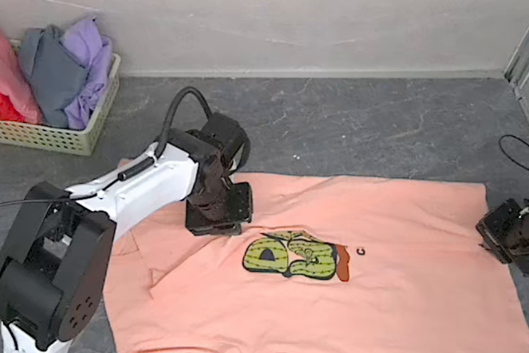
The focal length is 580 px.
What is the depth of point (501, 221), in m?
0.869
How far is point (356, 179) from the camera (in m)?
1.077
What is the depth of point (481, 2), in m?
1.124
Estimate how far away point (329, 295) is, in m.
0.925
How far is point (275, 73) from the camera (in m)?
1.248
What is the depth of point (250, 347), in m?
0.866
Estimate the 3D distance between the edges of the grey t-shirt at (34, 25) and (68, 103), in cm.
18.3
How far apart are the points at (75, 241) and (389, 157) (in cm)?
73.1
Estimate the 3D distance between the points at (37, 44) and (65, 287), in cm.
68.1
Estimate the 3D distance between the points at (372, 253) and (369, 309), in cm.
10.2
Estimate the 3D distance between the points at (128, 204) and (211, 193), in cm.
19.8
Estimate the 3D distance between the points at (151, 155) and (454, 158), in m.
0.690
